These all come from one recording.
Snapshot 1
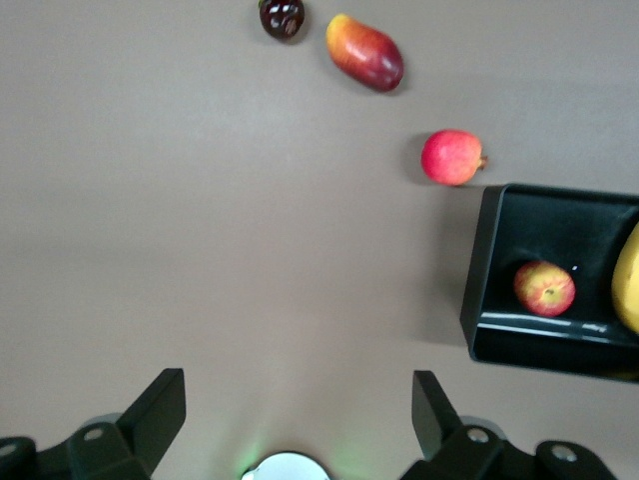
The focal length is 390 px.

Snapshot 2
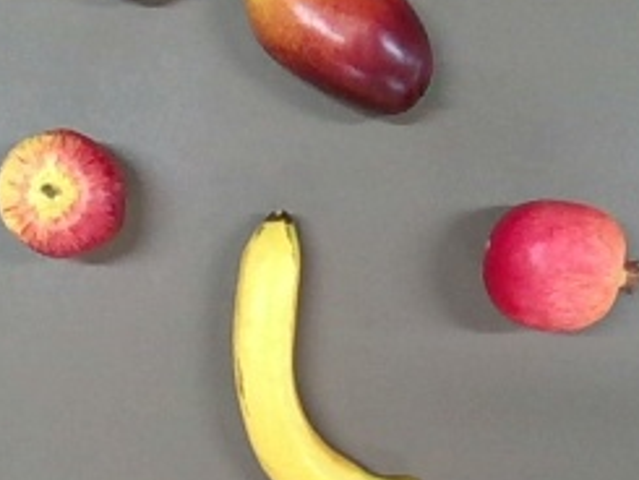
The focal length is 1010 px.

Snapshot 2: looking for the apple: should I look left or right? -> left
